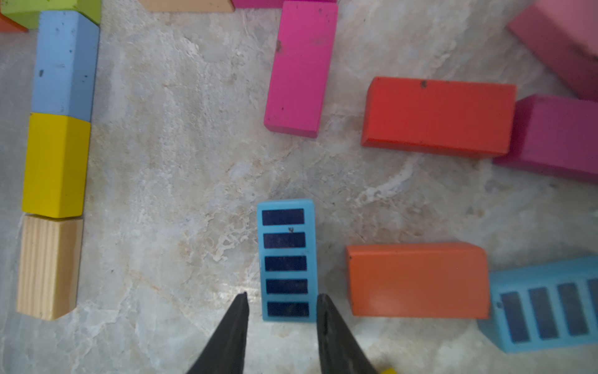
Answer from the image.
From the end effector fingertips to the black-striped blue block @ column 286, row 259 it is 2.0 centimeters.
